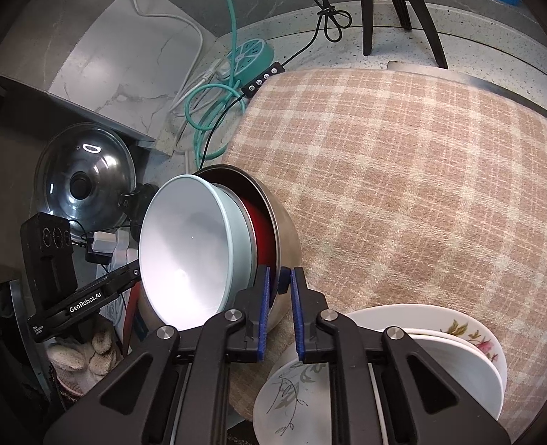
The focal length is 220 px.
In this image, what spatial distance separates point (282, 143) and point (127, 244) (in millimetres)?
407

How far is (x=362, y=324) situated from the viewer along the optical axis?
11.8cm

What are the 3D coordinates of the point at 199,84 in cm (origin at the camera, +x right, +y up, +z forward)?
(-12.4, 22.8, 29.5)

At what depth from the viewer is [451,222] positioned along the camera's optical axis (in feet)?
0.391

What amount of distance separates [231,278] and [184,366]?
2.07 inches

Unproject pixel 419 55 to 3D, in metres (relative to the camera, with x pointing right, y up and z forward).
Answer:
(0.187, 0.213, 0.170)

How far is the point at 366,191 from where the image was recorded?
0.530 ft

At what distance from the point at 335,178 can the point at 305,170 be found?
31 mm

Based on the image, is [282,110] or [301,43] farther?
[301,43]

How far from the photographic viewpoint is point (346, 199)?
0.556 feet

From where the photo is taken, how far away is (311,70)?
0.222 m

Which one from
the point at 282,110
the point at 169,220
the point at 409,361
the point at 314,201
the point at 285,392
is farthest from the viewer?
the point at 282,110

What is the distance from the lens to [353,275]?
0.513 ft

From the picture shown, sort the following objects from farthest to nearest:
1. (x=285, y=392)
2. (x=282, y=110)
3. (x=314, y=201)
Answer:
(x=282, y=110)
(x=314, y=201)
(x=285, y=392)

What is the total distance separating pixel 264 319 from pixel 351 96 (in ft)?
0.688

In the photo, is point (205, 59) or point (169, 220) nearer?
point (169, 220)

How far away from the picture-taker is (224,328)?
0.071 meters

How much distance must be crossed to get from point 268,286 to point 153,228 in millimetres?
119

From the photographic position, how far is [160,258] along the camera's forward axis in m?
0.165

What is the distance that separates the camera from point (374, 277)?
0.146 metres

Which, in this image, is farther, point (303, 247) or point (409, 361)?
point (303, 247)

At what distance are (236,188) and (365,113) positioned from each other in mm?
136

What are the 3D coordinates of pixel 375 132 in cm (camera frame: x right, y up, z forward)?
(8.9, 7.8, 16.4)
